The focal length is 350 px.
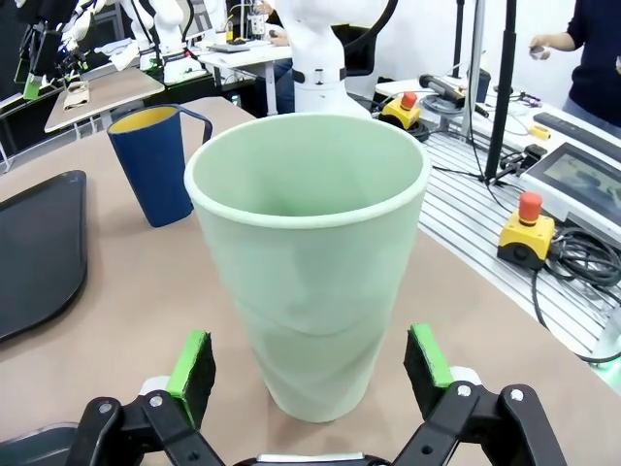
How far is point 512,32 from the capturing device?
41.6 centimetres

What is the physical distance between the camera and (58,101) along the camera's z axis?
160.6 centimetres

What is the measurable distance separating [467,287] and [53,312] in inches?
14.54

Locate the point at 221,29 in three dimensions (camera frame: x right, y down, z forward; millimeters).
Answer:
(-694, -1659, 2381)

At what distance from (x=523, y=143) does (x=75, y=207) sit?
36.62 inches

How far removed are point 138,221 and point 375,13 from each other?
3032 mm

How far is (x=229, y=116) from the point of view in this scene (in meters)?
0.633

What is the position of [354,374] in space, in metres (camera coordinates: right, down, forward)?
(0.022, 0.064, 0.159)

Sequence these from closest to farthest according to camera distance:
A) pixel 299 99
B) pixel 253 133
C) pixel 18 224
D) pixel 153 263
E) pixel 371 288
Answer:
pixel 371 288
pixel 253 133
pixel 153 263
pixel 18 224
pixel 299 99

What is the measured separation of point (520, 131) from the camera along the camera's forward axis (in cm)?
78.1

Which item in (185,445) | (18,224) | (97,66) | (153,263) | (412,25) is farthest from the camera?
(97,66)

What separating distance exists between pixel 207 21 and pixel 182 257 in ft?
8.796

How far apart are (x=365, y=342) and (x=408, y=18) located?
298.6 cm

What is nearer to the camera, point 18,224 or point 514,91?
point 18,224

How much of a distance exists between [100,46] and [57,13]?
13.195 ft

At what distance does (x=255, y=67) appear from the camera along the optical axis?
5.671 feet

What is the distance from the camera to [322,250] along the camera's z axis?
9.6cm

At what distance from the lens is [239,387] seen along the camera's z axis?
0.716 ft

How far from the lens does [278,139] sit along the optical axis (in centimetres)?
15.9

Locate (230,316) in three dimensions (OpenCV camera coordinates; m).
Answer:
(-0.062, 0.061, 0.266)

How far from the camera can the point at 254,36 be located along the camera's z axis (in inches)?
142.47

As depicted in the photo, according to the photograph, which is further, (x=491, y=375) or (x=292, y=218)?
(x=491, y=375)

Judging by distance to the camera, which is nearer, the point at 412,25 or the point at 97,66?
the point at 412,25
